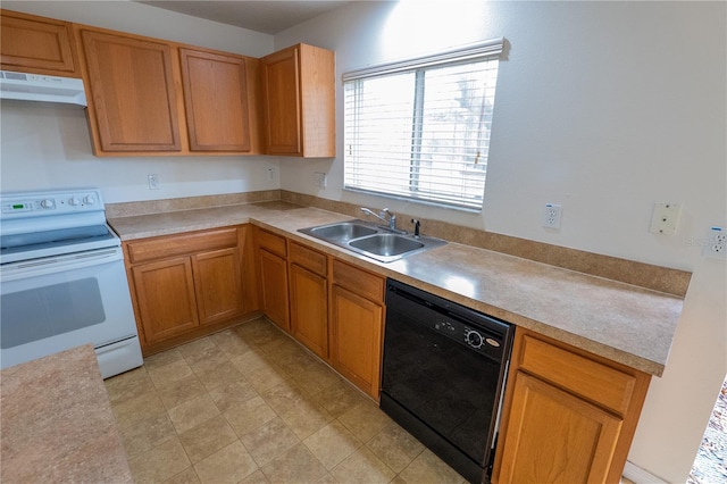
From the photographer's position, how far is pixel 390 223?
2340 mm

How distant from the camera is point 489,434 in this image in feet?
4.63

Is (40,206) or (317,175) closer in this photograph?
(40,206)

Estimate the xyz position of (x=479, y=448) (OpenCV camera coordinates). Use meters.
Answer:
(0.50, 0.88, 1.46)

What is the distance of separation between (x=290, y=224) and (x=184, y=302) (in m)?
0.96

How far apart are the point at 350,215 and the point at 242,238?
86cm

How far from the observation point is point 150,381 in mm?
2178

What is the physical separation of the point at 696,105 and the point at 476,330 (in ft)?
3.76

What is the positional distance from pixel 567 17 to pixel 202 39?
8.44ft

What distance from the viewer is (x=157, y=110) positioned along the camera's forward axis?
2.37m

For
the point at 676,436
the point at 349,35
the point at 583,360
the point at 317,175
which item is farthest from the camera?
the point at 317,175

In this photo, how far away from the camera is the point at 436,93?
2.01 metres

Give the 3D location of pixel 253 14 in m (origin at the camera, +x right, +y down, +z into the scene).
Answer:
(-0.82, -1.71, 2.57)

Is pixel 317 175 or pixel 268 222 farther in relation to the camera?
pixel 317 175

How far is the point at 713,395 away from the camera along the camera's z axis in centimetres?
137

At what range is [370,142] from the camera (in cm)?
248

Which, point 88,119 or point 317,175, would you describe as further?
point 317,175

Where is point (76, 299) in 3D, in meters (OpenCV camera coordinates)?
(-1.67, 0.33, 1.99)

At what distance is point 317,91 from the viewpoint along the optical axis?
2.53 meters

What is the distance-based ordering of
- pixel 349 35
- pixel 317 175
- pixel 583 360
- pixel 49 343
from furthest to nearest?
1. pixel 317 175
2. pixel 349 35
3. pixel 49 343
4. pixel 583 360

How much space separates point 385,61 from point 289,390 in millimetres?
2166

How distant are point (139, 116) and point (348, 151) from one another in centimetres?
144

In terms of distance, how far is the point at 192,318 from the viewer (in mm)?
2545
